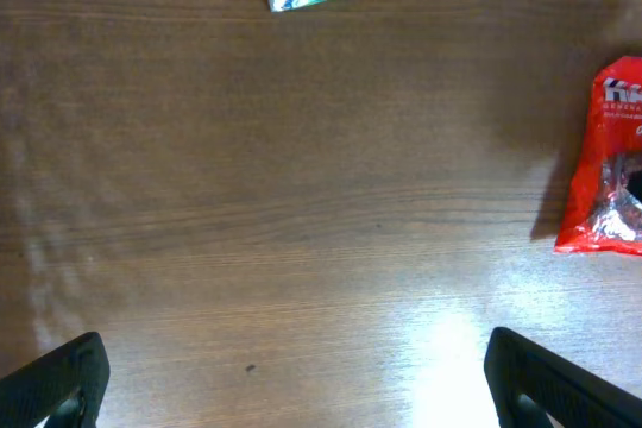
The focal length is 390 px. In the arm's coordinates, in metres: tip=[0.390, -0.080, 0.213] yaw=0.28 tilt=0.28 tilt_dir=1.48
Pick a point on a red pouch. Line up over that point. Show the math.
Red pouch: at (629, 142)
Going straight down, the gripper lands at: (269, 202)
Offset right in the picture ≈ 0.289 m
Offset up in the picture ≈ 0.053 m
Picture right, in the arm's axes = (cos(yaw), sin(yaw)) = (cos(0.28), sin(0.28)) = (0.961, 0.276)
Picture up, in the arm's axes = (-sin(yaw), cos(yaw)) = (-0.276, 0.961)
Move = offset right × picture right + offset up × picture up = 0.289 × (0.961, 0.276) + 0.053 × (-0.276, 0.961) = (0.263, 0.131) m
New position = tip + move = (0.390, -0.080) + (0.263, 0.131) = (0.653, 0.051) m
Distance to move = √(0.263² + 0.131²) = 0.294 m
Lined up before moving (within 0.02 m)? 0.294 ≥ 0.02, so no
